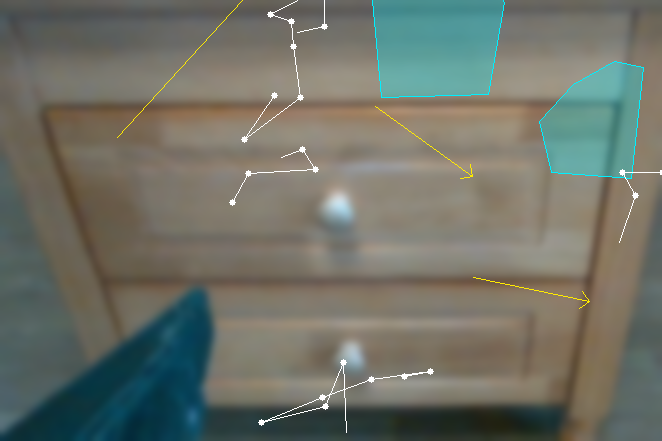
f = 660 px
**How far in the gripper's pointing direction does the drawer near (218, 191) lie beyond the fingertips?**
Roughly 30.2 cm.

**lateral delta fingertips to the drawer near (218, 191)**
Roughly 14.5 cm left.

